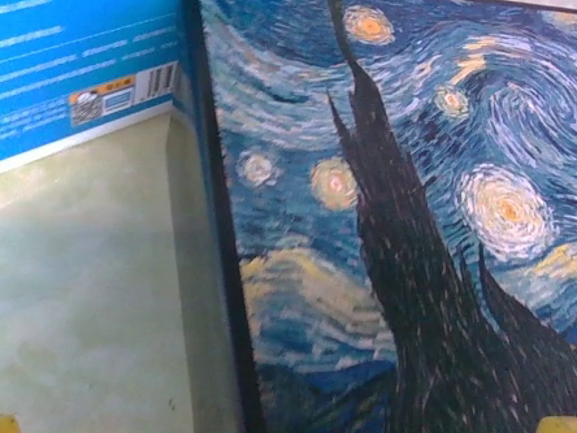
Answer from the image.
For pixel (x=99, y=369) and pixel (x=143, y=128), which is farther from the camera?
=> pixel (x=143, y=128)
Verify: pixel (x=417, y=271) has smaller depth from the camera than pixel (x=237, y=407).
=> No
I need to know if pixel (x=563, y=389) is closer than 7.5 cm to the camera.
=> No
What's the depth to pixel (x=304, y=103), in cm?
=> 15
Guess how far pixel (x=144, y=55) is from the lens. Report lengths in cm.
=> 18
